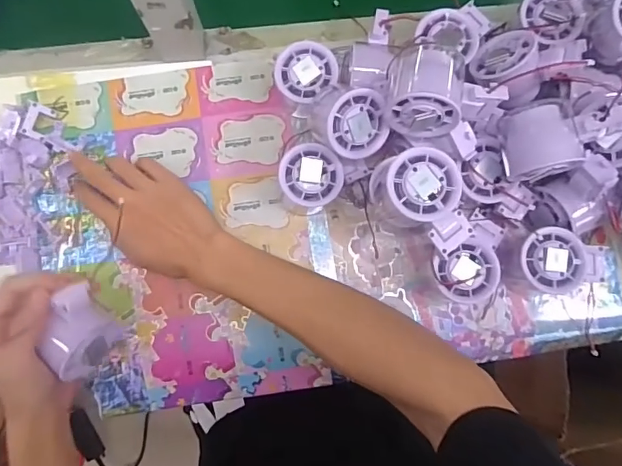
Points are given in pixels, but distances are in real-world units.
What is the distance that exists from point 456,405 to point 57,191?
1.347ft

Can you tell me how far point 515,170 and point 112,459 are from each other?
43.33 inches

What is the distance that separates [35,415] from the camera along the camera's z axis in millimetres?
349

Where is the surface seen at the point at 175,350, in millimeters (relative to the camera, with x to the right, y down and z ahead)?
(-133, 115, 453)

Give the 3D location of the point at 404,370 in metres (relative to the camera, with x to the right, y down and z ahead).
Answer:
(0.064, 0.094, 0.328)

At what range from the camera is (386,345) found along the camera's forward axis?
334 millimetres

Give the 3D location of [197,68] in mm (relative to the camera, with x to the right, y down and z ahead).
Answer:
(-118, -171, 481)

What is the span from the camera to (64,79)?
47.3 centimetres

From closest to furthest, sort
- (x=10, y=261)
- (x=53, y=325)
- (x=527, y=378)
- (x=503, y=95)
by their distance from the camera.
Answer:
(x=53, y=325), (x=503, y=95), (x=10, y=261), (x=527, y=378)

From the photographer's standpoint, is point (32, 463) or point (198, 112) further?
point (198, 112)

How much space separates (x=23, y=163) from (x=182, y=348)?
0.246 metres

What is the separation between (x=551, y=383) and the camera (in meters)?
0.694

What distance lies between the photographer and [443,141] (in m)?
0.415

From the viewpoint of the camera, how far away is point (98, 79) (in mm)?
473

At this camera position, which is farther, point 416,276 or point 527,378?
point 527,378

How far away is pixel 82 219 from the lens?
0.462 meters

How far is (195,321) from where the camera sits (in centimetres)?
45.6

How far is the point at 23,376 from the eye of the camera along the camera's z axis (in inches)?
13.18

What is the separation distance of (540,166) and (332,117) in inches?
6.90

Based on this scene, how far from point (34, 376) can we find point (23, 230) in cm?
16.7

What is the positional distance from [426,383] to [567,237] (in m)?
0.208

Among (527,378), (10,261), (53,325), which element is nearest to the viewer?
(53,325)

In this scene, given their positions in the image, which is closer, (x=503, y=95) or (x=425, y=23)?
(x=503, y=95)
